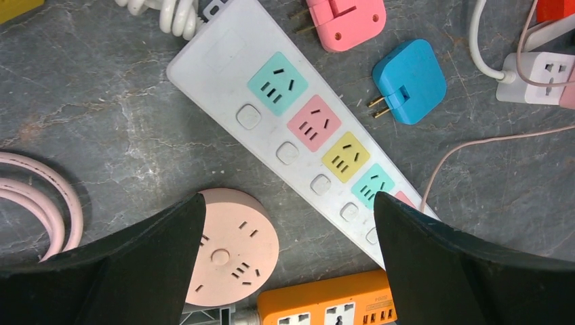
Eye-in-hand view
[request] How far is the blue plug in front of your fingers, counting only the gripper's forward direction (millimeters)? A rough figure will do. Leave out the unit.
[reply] 141
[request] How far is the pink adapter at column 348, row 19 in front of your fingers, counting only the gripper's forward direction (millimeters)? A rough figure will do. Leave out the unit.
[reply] 148
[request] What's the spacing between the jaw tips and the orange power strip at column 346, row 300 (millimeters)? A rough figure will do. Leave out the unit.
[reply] 201
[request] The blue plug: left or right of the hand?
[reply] right
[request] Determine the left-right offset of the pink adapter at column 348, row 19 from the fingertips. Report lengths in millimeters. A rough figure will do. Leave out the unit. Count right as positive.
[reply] +46
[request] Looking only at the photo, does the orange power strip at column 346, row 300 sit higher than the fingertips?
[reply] no
